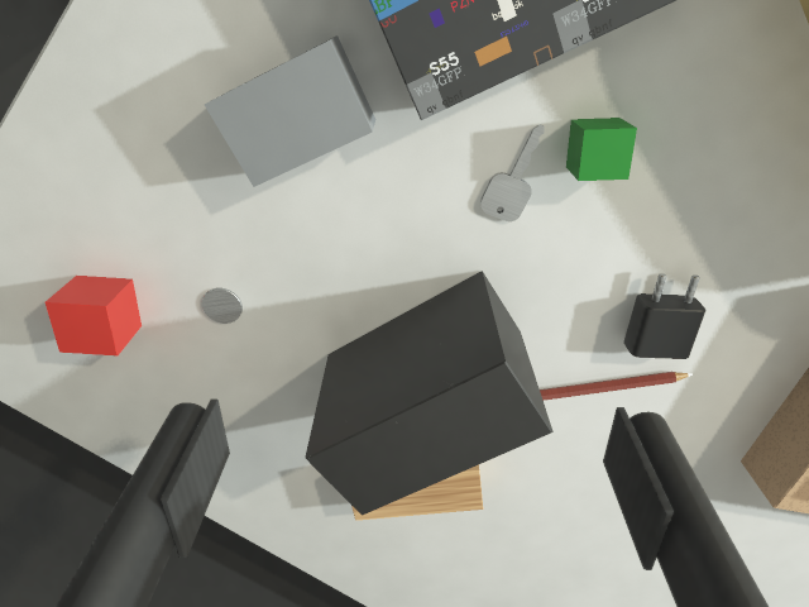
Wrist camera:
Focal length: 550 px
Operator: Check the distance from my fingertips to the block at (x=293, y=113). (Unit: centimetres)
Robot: Around 18 centimetres to the block at (x=293, y=113).
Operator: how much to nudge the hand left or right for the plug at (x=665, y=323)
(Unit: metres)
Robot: Roughly 0.14 metres right.
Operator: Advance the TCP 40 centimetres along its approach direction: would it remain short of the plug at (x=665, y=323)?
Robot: No.
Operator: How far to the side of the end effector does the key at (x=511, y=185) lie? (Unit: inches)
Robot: 2 inches right, roughly.
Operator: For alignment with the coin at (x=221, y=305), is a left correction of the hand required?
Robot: Yes.
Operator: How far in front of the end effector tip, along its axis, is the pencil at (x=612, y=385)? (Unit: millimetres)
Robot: Approx. 192 millimetres.
